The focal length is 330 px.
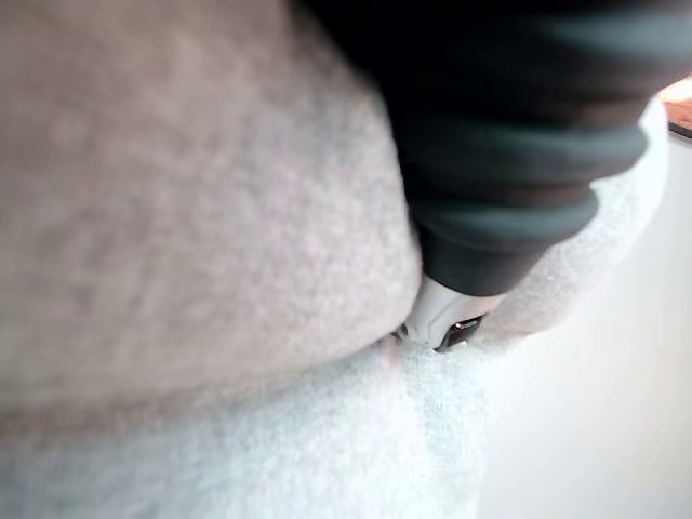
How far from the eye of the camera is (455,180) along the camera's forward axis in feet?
0.24

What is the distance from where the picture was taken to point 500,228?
69mm

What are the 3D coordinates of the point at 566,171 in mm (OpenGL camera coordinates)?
(39, 18, -60)

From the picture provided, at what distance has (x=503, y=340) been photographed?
12.6 cm

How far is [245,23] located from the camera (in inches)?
1.84

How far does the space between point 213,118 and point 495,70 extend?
0.07 meters

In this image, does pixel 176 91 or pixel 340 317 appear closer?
pixel 176 91

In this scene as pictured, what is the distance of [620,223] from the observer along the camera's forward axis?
10.8cm

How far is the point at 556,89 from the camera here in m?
0.07

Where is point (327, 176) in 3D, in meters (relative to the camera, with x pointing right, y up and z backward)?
(-0.005, 0.018, -0.065)

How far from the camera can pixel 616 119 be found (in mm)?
58

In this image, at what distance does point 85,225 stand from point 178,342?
0.95 inches

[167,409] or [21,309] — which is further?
[167,409]

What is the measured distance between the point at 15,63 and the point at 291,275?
0.05 metres

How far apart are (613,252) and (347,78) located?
0.11m

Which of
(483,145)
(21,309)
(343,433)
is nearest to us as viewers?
(21,309)

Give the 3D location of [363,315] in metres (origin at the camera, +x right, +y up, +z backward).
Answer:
(0.002, -0.012, -0.080)

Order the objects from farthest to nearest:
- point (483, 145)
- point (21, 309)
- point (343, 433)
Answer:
point (343, 433) > point (483, 145) > point (21, 309)

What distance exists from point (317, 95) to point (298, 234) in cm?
2.6

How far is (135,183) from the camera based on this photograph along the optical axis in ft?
0.15

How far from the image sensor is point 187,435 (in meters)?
0.07

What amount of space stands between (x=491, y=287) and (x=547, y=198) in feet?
0.08

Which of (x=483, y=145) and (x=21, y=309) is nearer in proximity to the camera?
(x=21, y=309)
